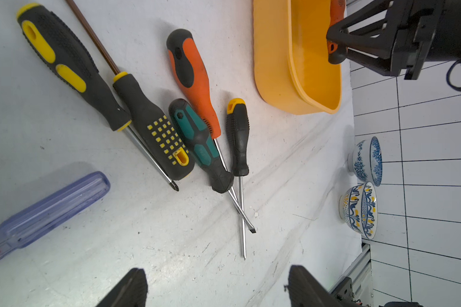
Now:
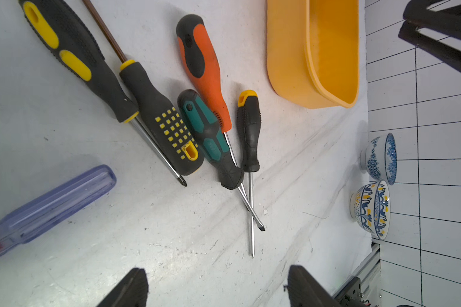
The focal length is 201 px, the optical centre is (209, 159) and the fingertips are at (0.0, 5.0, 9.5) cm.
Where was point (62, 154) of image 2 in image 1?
[57, 162]
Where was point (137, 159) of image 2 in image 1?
[130, 166]
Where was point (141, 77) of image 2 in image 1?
[134, 88]
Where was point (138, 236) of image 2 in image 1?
[132, 240]
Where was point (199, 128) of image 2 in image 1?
[190, 135]
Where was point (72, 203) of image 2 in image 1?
[67, 208]
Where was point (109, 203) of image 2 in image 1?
[103, 208]
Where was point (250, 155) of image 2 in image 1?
[239, 160]
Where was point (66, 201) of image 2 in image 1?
[62, 206]
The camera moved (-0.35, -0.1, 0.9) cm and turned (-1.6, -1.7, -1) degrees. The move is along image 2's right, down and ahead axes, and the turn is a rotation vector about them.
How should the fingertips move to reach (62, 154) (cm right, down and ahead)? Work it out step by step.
Same point in image 1: (57, 162)
Lens distortion: small
Corrected for the turn = (57, 162) rotated by (1.6, 1.7, 1) degrees = (66, 154)
Shift in x = 66 − 62 = 4 px, too small to triangulate
Estimated depth ≈ 13.4 cm
Right of the camera = (x − centre x) × depth / focal length = (62 − 209) × 13.4 / 201 = -9.8 cm
Down from the camera = (y − centre y) × depth / focal length = (154 − 159) × 13.4 / 201 = -0.3 cm
Offset = (right, down, depth) − fingertips = (-9.8, -0.3, 13.4) − (0.0, 5.0, 9.5) = (-9.8, -5.3, 3.9) cm
Between the fingers? no
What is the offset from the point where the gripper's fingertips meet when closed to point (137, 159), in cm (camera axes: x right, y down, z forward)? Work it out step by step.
Same point in image 1: (130, 166)
Lens distortion: small
Corrected for the turn = (130, 166) rotated by (1.6, 1.7, 1) degrees = (137, 159)
Shift in x = 137 − 137 = 0 px, too small to triangulate
Estimated depth ≈ 16.5 cm
Right of the camera = (x − centre x) × depth / focal length = (137 − 209) × 16.5 / 201 = -5.9 cm
Down from the camera = (y − centre y) × depth / focal length = (159 − 159) × 16.5 / 201 = 0.0 cm
Offset = (right, down, depth) − fingertips = (-5.9, 0.0, 16.5) − (0.0, 5.0, 9.5) = (-5.9, -5.0, 7.0) cm
Between the fingers? no
